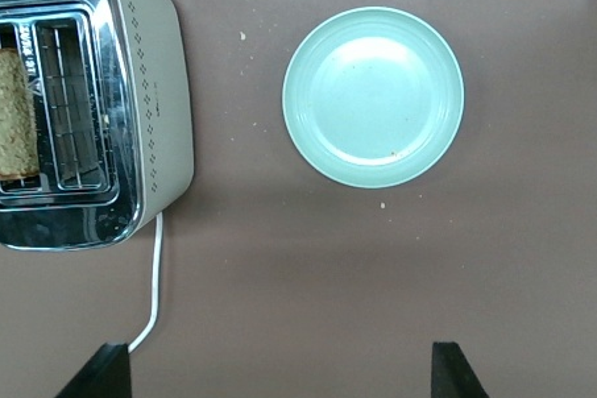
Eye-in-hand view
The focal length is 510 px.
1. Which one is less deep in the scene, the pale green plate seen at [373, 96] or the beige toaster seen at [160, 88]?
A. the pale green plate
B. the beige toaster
B.
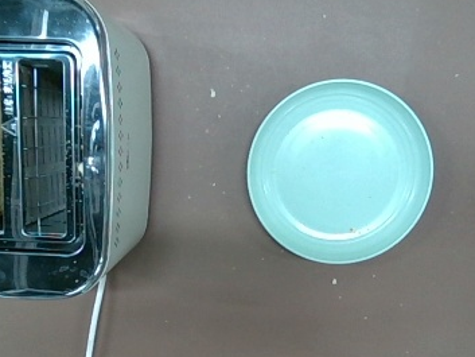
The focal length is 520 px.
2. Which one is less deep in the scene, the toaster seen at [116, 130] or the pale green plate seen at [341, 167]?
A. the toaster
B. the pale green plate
A.
